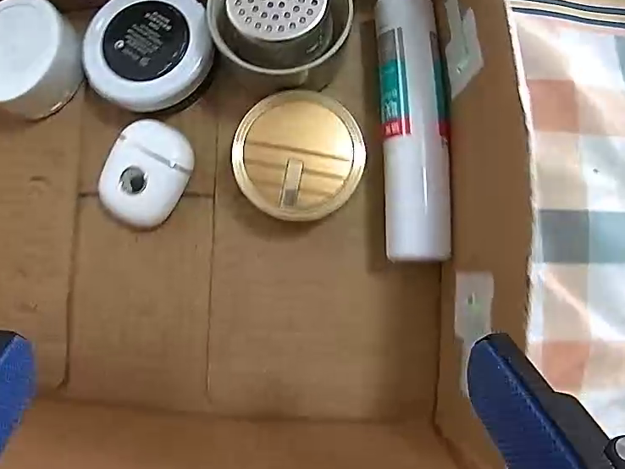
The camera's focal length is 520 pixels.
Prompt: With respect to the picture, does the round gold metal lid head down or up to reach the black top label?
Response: up

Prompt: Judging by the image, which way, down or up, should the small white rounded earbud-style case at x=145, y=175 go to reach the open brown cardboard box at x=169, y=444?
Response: down

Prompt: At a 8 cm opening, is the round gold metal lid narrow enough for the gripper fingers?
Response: Yes

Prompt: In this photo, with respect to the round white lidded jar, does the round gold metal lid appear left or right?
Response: right

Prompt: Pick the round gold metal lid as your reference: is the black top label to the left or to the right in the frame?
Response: left

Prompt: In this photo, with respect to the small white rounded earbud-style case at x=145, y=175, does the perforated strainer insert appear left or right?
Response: right

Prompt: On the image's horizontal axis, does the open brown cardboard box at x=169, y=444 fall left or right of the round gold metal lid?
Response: left

